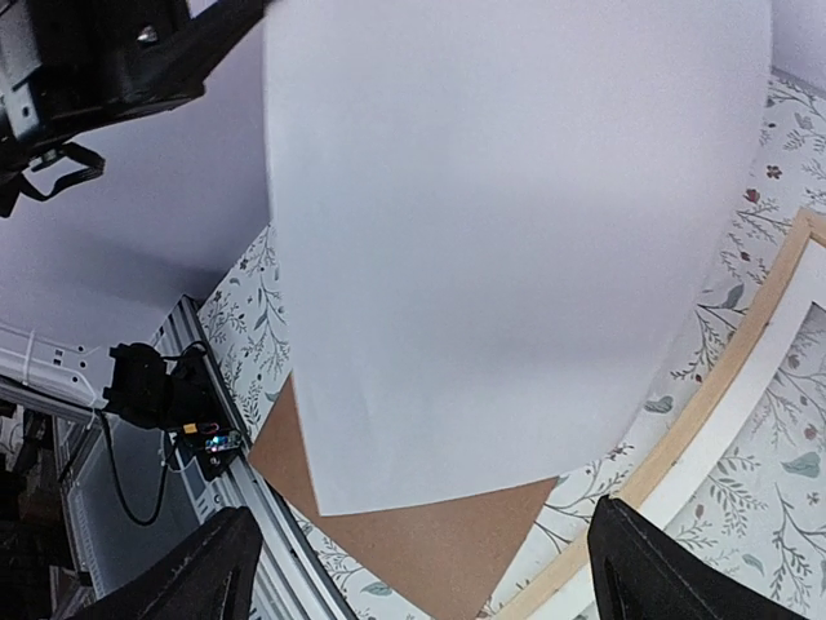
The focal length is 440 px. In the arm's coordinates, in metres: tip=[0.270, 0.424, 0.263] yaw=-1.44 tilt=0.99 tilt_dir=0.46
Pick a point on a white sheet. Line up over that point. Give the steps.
White sheet: pixel (506, 180)
Where the gripper would land: (572, 510)
Error right in the picture: about 0.025 m (as if seen from straight overhead; perspective puts the point's pixel left of the landing spot)
Error up in the picture: about 0.123 m
Picture right, in the arm's axes = (cos(yaw), sin(yaw)) = (cos(-1.44), sin(-1.44)) = (0.130, -0.991)
Picture up, in the arm's axes = (-sin(yaw), cos(yaw)) = (0.991, 0.130)
Move = error right * picture right + error up * picture up = 0.025 * (0.130, -0.991) + 0.123 * (0.991, 0.130) = (0.125, -0.009) m
Target = tip + move = (0.270, 0.424) + (0.125, -0.009) = (0.395, 0.415) m
Length of the move = sqrt(0.125^2 + (-0.009)^2) = 0.125 m
Already lined up (within 0.02 m)? 0.125 >= 0.02, so no
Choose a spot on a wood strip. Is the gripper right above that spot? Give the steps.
Wood strip: pixel (727, 367)
Where the gripper would land: (572, 510)
Error right in the picture: about 0.131 m
Error up in the picture: about 0.080 m
Picture right, in the arm's axes = (cos(yaw), sin(yaw)) = (cos(-1.44), sin(-1.44)) = (0.130, -0.991)
Picture up, in the arm's axes = (-sin(yaw), cos(yaw)) = (0.991, 0.130)
Move = error right * picture right + error up * picture up = 0.131 * (0.130, -0.991) + 0.080 * (0.991, 0.130) = (0.096, -0.119) m
Target = tip + move = (0.270, 0.424) + (0.096, -0.119) = (0.366, 0.305) m
Length of the move = sqrt(0.096^2 + (-0.119)^2) = 0.153 m
Lined up (within 0.02 m)? 0.153 >= 0.02, so no
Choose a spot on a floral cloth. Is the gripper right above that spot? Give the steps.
Floral cloth: pixel (753, 522)
Where the gripper would land: (572, 510)
Error right in the picture: about 0.137 m
Error up in the picture: about -0.034 m
Picture right, in the arm's axes = (cos(yaw), sin(yaw)) = (cos(-1.44), sin(-1.44)) = (0.130, -0.991)
Picture up, in the arm's axes = (-sin(yaw), cos(yaw)) = (0.991, 0.130)
Move = error right * picture right + error up * picture up = 0.137 * (0.130, -0.991) + (-0.034) * (0.991, 0.130) = (-0.016, -0.140) m
Target = tip + move = (0.270, 0.424) + (-0.016, -0.140) = (0.254, 0.284) m
Length of the move = sqrt((-0.016)^2 + (-0.140)^2) = 0.141 m
Lined up (within 0.02 m)? 0.141 >= 0.02, so no
